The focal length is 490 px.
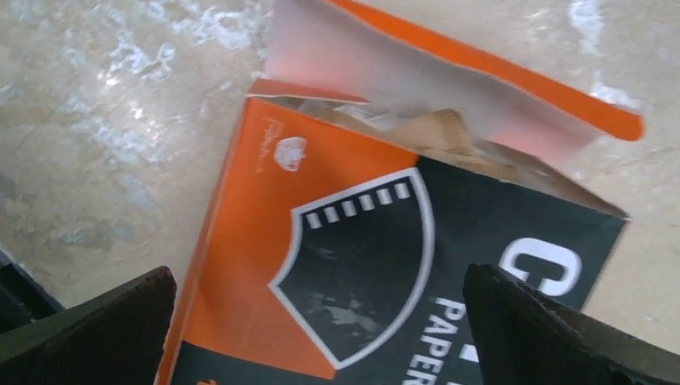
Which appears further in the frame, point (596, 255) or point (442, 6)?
point (442, 6)

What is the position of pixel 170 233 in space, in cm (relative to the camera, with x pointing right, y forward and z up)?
(-7.3, 21.5, -1.8)

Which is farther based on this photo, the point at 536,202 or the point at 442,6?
the point at 442,6

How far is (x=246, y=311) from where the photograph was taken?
0.164m

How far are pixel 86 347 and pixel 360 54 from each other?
14.5cm

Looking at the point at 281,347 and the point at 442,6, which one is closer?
the point at 281,347

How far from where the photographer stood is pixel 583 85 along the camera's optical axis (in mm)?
202

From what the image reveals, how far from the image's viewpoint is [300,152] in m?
0.151

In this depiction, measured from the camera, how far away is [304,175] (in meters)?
0.154

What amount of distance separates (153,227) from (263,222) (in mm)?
80

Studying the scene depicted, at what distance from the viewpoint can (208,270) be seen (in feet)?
0.532

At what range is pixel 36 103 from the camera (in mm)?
200

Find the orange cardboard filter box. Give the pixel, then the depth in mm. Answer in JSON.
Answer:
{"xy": [250, 199], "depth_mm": 156}

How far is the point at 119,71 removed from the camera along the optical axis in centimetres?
19.8

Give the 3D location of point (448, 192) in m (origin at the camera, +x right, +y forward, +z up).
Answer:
(0.035, 0.157, 0.000)

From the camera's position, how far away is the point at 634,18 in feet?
0.644

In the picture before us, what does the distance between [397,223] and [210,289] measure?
0.065m

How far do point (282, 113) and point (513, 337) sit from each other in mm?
89
